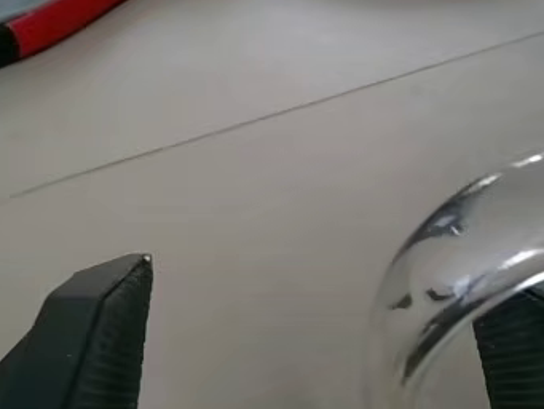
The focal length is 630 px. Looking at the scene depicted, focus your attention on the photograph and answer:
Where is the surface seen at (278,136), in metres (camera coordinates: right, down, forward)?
(0.003, -0.023, 0.217)

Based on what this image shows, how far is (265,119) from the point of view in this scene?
0.227 meters

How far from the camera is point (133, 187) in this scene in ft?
0.652

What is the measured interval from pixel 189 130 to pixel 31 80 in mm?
88

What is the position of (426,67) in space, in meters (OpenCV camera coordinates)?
(0.061, -0.053, 0.248)

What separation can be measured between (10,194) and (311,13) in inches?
6.53

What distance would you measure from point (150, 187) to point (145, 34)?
0.123 metres

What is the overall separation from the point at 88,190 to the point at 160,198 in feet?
0.081

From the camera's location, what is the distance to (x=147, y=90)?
0.250 m

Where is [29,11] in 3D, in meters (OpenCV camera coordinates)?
(-0.107, -0.086, 0.279)

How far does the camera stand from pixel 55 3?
0.940 feet

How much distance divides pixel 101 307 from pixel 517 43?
0.231 meters

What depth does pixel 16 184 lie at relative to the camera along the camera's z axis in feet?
0.670

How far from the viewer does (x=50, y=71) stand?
272mm

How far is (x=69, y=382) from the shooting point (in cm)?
6.2

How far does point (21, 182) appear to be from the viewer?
0.672 ft

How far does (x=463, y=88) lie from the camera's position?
9.19 inches
